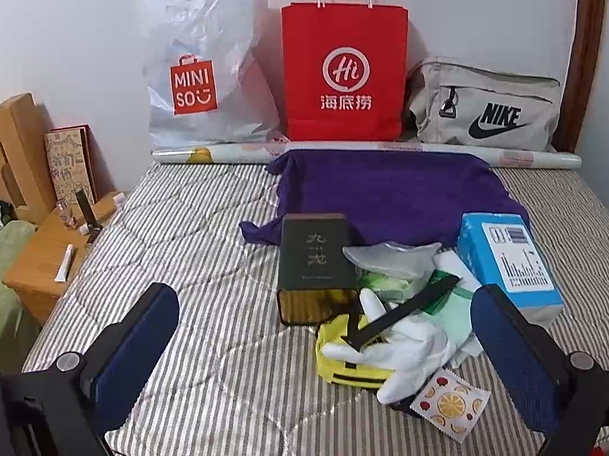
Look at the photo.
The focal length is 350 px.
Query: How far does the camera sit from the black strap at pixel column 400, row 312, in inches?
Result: Depth: 12.2 in.
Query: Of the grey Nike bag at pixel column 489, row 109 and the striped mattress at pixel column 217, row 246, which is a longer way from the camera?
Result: The grey Nike bag, by depth.
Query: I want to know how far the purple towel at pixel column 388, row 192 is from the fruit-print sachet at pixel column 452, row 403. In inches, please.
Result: Somewhere around 13.7 in.
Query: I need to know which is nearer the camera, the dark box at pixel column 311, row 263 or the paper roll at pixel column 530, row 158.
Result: I'd say the dark box.
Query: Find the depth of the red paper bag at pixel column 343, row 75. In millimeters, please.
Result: Roughly 621 mm.
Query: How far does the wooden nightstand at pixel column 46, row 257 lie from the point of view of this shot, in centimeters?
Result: 62.1 cm from the camera.
